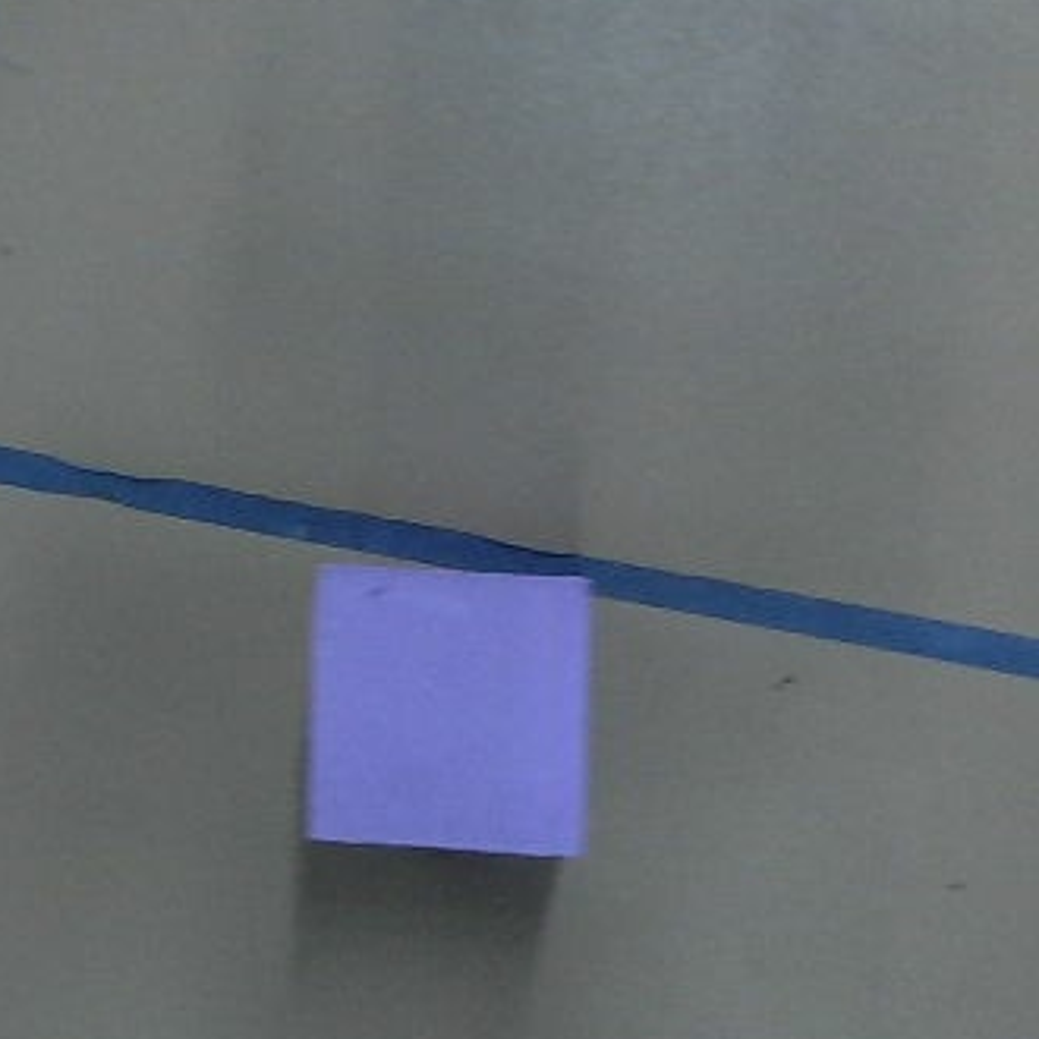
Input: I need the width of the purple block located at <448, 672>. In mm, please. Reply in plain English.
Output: The physical width of the purple block located at <448, 672> comes out to 59 mm.
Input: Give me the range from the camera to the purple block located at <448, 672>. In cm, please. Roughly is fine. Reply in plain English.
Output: Relative to the camera, the purple block located at <448, 672> sits at a depth of 32 cm.
